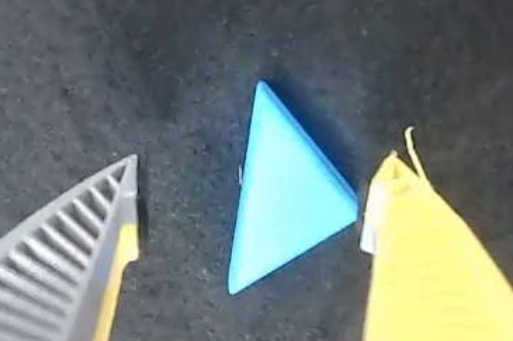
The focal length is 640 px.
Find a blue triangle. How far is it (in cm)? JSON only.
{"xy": [286, 199], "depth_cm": 13.4}
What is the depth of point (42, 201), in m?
0.139
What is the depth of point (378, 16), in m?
0.119
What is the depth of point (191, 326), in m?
0.149
